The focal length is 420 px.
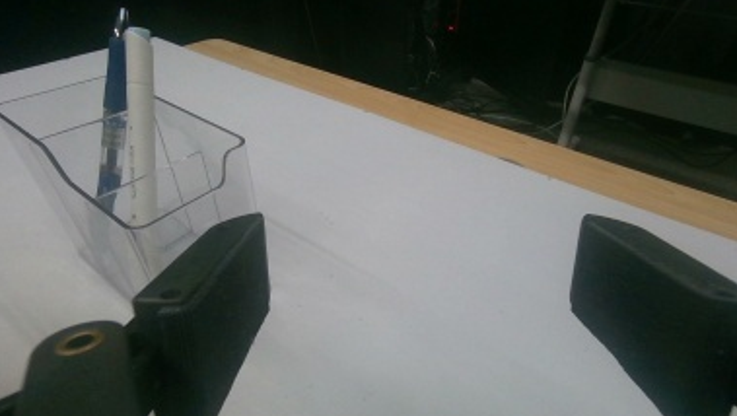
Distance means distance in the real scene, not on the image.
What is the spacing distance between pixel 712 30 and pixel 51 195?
203.9cm

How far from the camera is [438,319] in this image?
0.785 feet

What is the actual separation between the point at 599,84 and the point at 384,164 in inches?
58.39

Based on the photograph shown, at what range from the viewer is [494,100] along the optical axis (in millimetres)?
2079

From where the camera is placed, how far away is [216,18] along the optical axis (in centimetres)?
122.7

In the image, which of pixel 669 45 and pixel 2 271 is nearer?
pixel 2 271

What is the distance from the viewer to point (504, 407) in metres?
0.199

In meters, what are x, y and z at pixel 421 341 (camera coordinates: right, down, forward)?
(0.029, 0.072, 0.227)

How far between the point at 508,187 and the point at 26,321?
13.14 inches

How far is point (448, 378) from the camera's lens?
0.690ft

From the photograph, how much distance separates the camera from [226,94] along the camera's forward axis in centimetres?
47.9

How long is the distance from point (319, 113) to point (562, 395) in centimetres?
34.1

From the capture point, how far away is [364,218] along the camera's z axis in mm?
310

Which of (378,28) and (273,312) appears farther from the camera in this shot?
(378,28)

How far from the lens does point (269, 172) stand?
355mm

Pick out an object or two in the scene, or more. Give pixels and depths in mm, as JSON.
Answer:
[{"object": "holder", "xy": [158, 201], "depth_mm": 215}]

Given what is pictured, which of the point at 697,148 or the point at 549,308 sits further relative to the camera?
the point at 697,148

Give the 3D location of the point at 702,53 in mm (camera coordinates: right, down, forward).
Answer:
(1268, -586, 1580)
